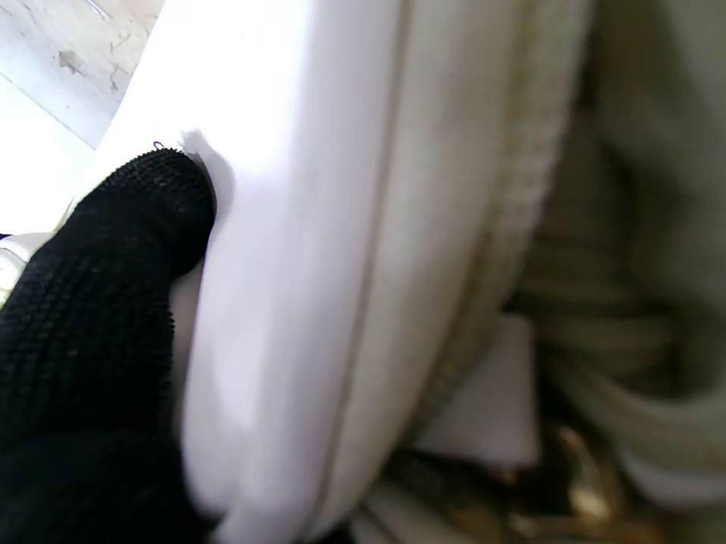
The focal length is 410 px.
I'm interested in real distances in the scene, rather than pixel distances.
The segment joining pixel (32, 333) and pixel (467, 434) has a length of 6.2 centimeters.
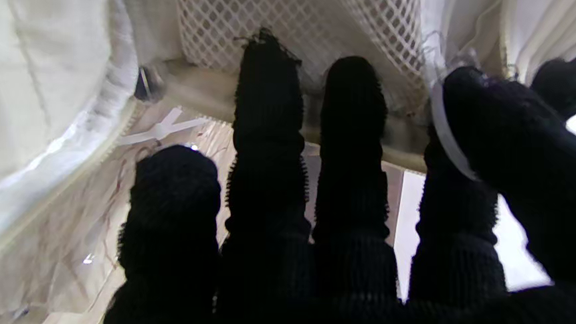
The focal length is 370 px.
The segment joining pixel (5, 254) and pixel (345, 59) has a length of 11.7 centimeters.
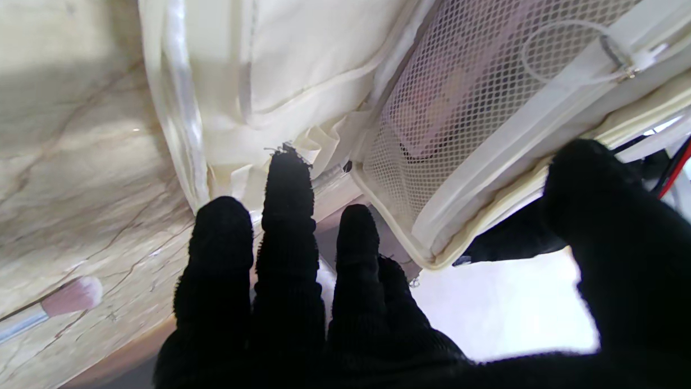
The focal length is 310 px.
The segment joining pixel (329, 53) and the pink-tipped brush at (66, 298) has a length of 19.6 centimeters.
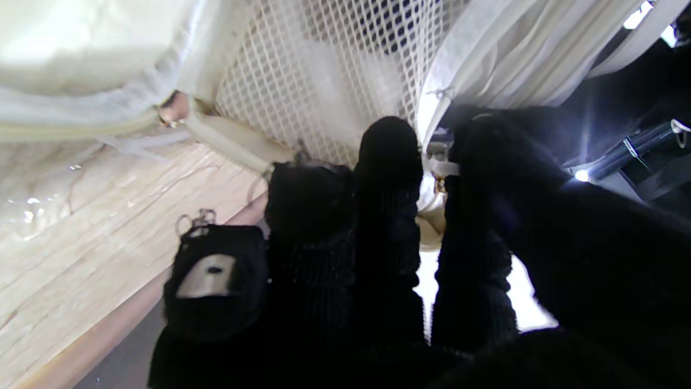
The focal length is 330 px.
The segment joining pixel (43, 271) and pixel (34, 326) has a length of 8.5 centimeters.
